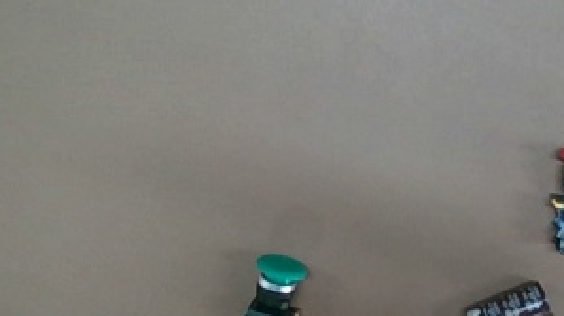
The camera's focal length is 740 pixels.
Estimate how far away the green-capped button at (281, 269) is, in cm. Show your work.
Real size ≈ 3.7 cm
Opposite edges: (258, 269), (307, 269)
Size in the image = 307 - 258 = 49 px
Depth = focal length · real size / size in the image = 740 · 3.7 / 49 = 55.9 cm
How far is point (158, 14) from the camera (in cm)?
54.4
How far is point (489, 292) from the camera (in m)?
0.576
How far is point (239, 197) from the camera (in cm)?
56.7
